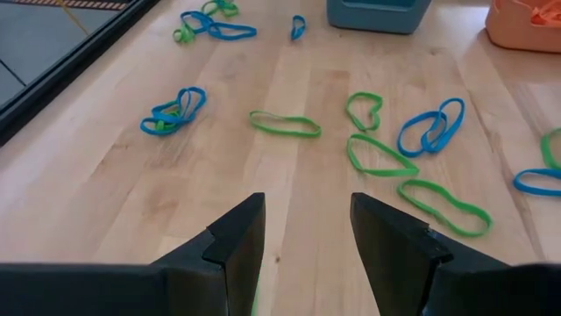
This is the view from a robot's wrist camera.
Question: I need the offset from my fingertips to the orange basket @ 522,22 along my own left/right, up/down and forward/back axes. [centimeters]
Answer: Shift 29.6 centimeters right, 9.9 centimeters up and 30.4 centimeters forward.

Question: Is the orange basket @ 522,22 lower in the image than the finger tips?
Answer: No.

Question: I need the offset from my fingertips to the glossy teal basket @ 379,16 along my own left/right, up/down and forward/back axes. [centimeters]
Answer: Shift 12.7 centimeters right, 11.2 centimeters up and 35.6 centimeters forward.

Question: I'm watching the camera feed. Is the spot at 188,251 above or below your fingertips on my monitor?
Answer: The spot at 188,251 appears below the fingertips in the image.

